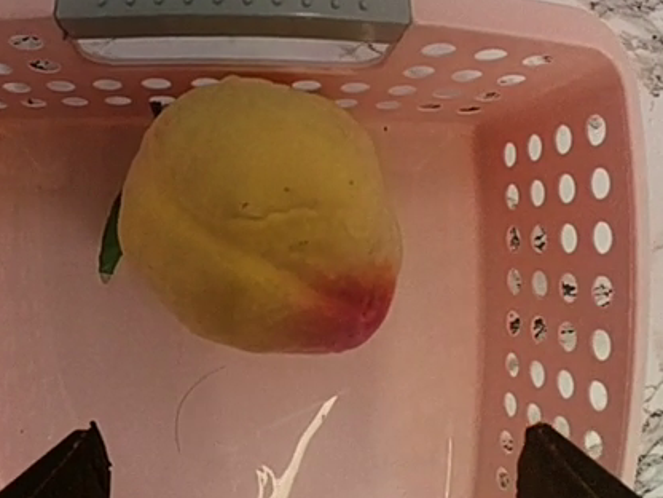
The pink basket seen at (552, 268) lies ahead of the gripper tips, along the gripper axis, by 0.07 m.
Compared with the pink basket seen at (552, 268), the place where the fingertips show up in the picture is lower.
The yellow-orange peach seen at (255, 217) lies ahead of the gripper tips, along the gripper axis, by 0.04 m.
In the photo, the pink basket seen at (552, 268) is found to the right of the gripper.
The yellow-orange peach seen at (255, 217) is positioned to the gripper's left.
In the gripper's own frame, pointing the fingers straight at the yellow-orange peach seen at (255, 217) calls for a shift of 0.01 m left and 0.03 m up.
